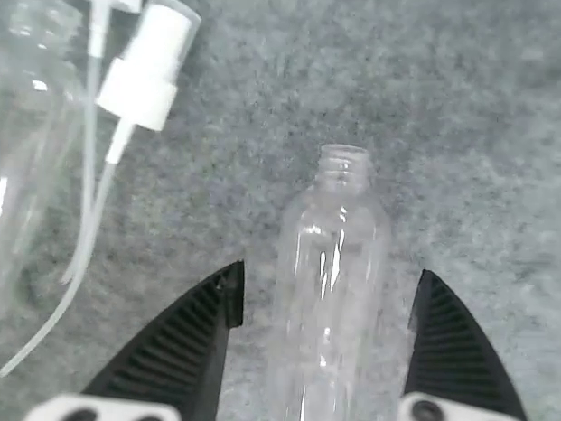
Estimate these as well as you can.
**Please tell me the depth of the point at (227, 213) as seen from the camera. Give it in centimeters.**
17.8 cm

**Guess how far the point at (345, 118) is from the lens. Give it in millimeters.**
173 mm

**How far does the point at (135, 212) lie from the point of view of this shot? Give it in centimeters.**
17.3 cm

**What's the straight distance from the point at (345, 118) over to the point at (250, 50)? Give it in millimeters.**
48 mm

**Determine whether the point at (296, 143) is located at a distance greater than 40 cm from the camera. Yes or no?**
no

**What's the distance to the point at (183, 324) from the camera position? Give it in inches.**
4.0 in

